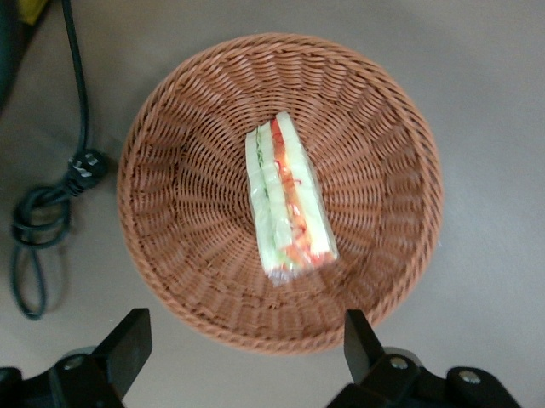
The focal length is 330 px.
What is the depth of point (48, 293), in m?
0.40
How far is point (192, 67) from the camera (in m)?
0.28
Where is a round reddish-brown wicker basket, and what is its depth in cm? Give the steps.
Location: (370, 144)
Edge pixels: (118, 194), (441, 194)
Size in pixels = 441 - 118 = 323 px
Real size ≈ 28.9 cm
Depth = focal length · real size / size in pixels = 330 · 28.9 / 323 = 29.5 cm
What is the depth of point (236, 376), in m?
0.39
